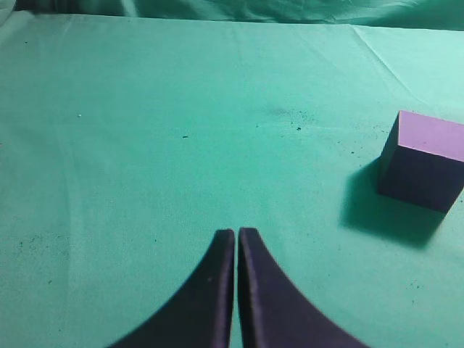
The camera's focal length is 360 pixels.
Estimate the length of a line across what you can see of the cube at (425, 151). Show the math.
Actual size ≈ 8.1 cm
Opposite edges: (414, 203), (434, 117)
Size in pixels = √((434 - 414)² + (203 - 117)²) = 88 px
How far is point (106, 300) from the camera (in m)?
0.246
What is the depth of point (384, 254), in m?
0.286
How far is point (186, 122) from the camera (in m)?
0.417
